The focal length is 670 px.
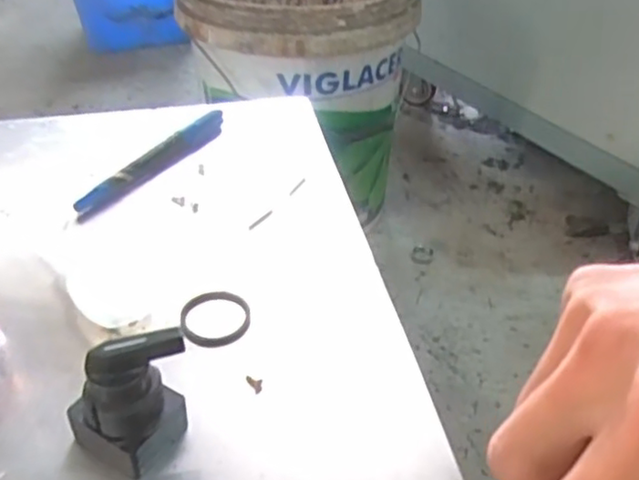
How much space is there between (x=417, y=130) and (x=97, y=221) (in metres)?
0.935

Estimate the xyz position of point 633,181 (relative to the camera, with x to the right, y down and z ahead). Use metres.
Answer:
(0.408, -0.076, 0.870)

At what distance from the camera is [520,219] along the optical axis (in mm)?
1029

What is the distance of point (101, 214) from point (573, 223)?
80.6cm

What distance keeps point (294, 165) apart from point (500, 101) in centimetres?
65.5

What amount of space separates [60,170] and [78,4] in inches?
48.50

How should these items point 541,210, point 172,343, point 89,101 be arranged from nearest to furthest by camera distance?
1. point 172,343
2. point 541,210
3. point 89,101

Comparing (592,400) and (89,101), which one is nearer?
(592,400)

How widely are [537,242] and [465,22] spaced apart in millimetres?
349

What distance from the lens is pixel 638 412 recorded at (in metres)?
0.159

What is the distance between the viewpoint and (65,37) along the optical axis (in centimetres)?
166.7

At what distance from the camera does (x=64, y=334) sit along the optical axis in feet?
1.034

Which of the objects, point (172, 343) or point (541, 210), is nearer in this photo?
point (172, 343)

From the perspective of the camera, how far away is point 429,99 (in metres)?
1.289

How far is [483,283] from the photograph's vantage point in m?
0.899

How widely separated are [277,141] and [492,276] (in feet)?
1.800

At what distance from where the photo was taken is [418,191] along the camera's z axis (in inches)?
42.56

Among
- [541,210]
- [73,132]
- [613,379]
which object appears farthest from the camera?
[541,210]

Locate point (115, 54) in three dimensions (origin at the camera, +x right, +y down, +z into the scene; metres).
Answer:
(-0.465, -0.422, 1.526)

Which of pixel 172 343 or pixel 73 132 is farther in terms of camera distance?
pixel 73 132

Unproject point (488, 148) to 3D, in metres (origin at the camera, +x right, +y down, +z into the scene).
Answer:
(0.303, -0.164, 1.202)

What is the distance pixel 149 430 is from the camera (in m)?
0.256

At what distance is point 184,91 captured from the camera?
1332 mm
